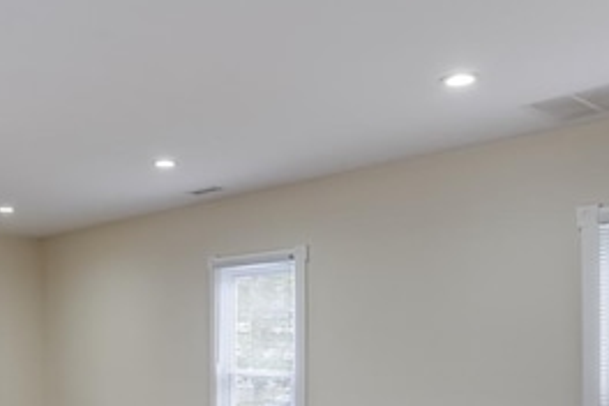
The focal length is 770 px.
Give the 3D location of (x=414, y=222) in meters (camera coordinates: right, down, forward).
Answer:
(0.58, 0.13, 4.48)

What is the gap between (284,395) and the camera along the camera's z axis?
496 cm

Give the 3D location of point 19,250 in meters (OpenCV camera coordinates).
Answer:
(-2.69, 0.42, 6.96)

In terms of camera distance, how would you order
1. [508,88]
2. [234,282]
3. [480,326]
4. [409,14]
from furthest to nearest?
[234,282] > [480,326] > [508,88] > [409,14]

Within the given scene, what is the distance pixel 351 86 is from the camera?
3.27 meters

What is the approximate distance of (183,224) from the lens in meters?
5.76

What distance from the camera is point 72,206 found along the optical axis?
556cm

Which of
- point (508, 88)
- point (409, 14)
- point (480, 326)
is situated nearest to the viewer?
point (409, 14)

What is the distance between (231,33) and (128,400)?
4121 mm

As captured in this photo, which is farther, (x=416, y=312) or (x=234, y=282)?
(x=234, y=282)

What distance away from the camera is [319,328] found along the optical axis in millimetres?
4788

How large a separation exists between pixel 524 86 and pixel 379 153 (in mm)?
1115

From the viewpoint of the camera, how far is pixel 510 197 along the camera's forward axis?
414 centimetres

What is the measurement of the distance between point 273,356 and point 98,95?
250 cm

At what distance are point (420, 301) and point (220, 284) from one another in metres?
1.62

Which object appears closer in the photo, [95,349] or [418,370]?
[418,370]

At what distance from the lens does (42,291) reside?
278 inches

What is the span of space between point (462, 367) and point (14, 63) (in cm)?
271

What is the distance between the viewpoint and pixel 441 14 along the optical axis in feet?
8.67

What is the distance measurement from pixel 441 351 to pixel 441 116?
1.28m

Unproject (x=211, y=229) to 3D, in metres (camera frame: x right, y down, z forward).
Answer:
(-0.68, 0.19, 5.56)

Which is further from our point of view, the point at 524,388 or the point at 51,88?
the point at 524,388

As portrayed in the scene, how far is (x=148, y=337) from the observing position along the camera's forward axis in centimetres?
589
